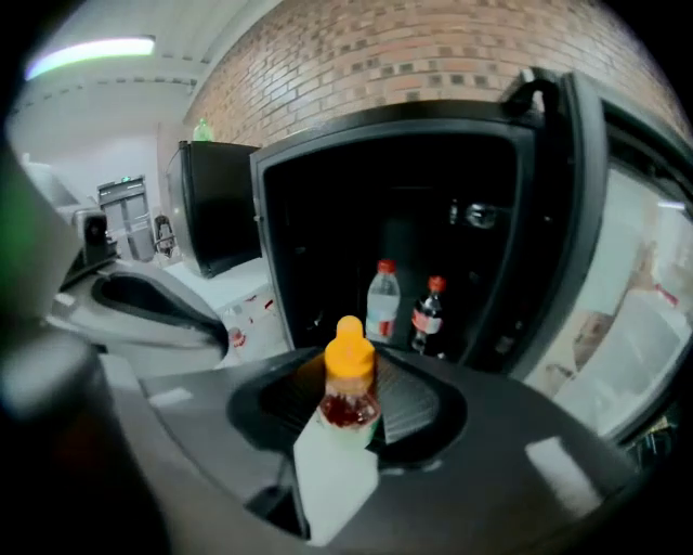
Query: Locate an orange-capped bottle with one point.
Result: (349, 371)
